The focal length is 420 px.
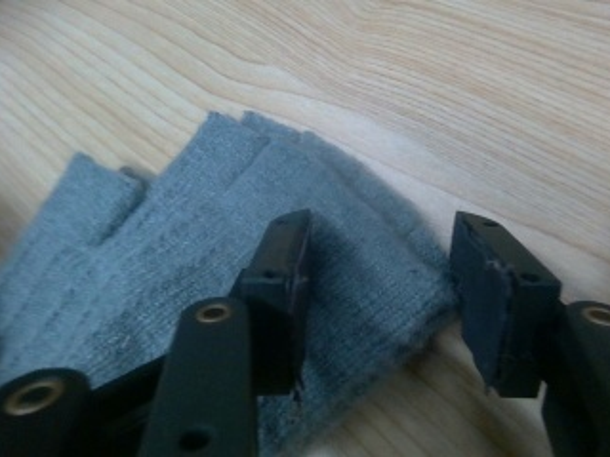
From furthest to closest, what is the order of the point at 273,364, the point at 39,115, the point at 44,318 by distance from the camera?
the point at 39,115 > the point at 44,318 > the point at 273,364

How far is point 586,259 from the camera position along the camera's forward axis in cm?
10.1

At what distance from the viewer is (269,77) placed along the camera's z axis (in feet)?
0.51

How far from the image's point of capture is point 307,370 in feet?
0.28

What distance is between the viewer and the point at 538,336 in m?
0.07

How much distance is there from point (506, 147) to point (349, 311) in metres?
0.07

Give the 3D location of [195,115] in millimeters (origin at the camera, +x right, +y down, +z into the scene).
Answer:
(-41, -42, 159)

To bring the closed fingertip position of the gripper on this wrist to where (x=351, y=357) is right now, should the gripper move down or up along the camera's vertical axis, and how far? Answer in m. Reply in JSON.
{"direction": "down", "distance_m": 0.020}

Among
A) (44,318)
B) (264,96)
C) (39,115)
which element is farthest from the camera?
(39,115)

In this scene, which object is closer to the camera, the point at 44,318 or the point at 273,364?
the point at 273,364

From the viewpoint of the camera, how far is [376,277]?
89mm

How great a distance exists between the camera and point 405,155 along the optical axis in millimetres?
127

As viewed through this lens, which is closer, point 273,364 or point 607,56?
point 273,364

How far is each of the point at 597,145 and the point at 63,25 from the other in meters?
0.23

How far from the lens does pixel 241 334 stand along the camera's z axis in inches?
2.47

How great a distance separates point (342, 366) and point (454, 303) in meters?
0.03

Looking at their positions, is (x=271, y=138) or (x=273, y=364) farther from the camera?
(x=271, y=138)

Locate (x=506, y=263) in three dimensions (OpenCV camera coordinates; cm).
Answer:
(3.5, 0.6, 6.9)

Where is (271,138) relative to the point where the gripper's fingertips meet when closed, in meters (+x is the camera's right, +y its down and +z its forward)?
(-0.028, -0.033, 0.011)

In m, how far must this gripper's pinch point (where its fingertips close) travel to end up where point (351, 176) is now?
0.02

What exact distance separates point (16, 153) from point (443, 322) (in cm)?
17.8

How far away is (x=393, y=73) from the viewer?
142 mm

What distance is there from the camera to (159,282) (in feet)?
0.34

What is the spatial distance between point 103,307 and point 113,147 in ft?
0.26

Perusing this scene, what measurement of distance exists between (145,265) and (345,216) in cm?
5.1

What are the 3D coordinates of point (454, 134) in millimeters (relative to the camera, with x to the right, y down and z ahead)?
(47, -29, 126)

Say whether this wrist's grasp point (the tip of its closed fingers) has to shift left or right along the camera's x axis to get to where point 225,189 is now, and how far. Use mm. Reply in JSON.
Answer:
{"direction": "left", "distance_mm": 39}
